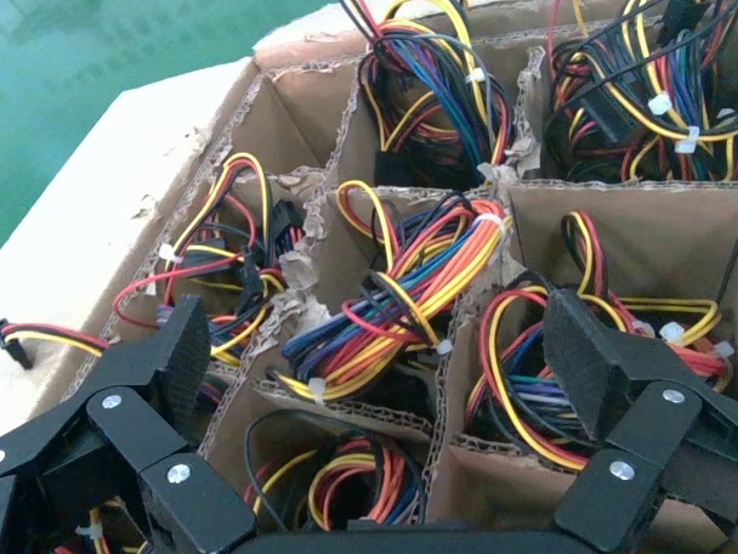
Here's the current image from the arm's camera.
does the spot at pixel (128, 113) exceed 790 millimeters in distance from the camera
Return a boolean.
false

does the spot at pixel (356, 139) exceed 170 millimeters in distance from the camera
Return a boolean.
true

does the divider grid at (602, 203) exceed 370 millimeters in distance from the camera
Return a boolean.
false

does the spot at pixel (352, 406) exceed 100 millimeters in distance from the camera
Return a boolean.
true

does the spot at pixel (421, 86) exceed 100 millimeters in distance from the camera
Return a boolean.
true

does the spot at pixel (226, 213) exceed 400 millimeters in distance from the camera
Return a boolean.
false

